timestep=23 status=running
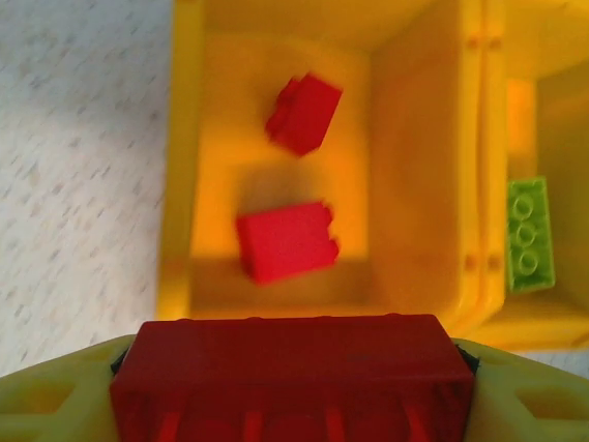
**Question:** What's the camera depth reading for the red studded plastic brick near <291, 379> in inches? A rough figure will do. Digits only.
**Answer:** 3

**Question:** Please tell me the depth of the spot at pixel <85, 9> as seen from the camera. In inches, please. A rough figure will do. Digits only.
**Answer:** 7

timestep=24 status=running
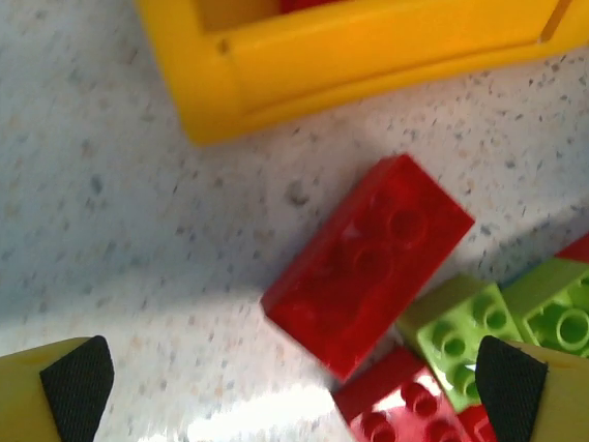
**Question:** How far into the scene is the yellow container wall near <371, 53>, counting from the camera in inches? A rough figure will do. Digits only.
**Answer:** 4

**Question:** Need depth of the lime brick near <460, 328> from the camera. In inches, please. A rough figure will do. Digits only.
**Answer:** 5

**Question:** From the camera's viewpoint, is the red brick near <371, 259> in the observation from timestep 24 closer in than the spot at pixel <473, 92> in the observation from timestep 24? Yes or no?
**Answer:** yes

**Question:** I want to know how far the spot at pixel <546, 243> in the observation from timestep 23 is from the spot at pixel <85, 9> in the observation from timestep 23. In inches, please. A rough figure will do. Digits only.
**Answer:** 11

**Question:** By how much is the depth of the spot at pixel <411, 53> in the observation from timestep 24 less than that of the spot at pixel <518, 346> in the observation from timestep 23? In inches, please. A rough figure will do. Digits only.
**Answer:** 4

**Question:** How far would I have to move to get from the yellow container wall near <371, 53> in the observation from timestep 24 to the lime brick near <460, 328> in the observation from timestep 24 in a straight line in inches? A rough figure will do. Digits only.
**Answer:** 3

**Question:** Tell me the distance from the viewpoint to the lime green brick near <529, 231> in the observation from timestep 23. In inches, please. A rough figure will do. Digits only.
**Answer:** 9

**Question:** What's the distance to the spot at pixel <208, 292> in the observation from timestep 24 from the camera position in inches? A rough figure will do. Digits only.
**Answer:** 5

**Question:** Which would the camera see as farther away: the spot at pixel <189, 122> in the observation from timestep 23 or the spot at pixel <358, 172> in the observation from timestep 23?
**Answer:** spot at pixel <358, 172> in the observation from timestep 23

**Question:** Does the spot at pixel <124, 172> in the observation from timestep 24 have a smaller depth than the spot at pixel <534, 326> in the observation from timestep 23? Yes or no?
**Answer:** yes

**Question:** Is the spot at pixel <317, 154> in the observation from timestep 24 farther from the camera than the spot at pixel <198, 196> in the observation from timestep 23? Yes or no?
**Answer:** no

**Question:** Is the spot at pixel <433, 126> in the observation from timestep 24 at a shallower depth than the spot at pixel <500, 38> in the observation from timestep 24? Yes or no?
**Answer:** no

